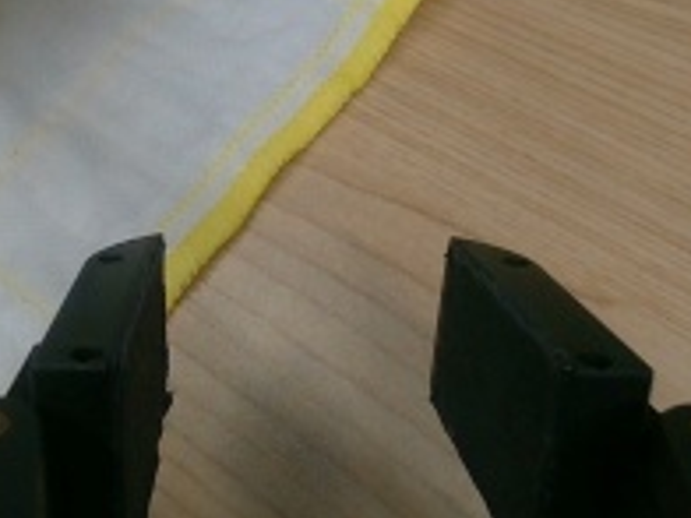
- Point (456, 392) and point (636, 382): which of them is farther from the lens?
- point (456, 392)
- Point (477, 297) and point (435, 51): which of them is farther from the lens?
- point (435, 51)
- How much distance separates the camera from point (689, 266)? Round it.
- around 16cm
